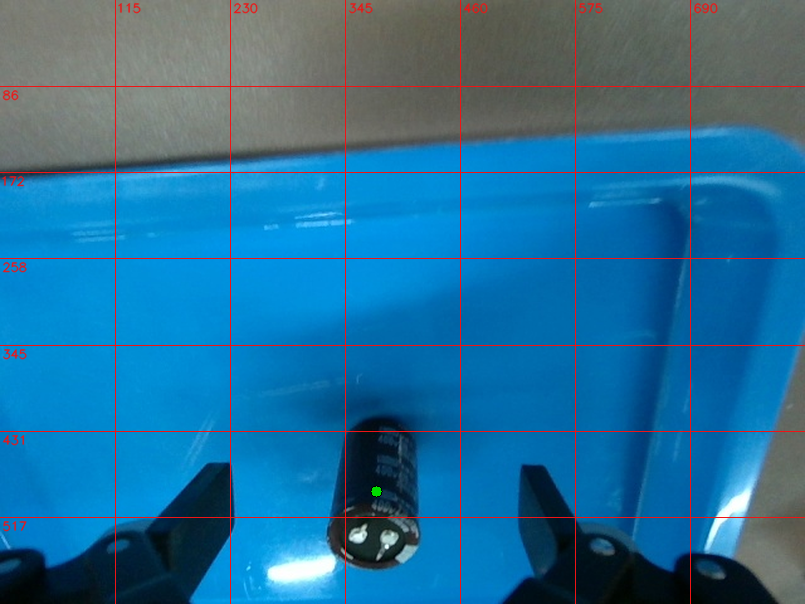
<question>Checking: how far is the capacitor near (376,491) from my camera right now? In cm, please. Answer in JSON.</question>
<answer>{"answer_cm": 15.2}</answer>
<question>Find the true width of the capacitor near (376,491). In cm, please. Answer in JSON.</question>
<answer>{"answer_cm": 2.7}</answer>
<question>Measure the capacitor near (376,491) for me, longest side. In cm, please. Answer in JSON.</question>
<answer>{"answer_cm": 5.2}</answer>
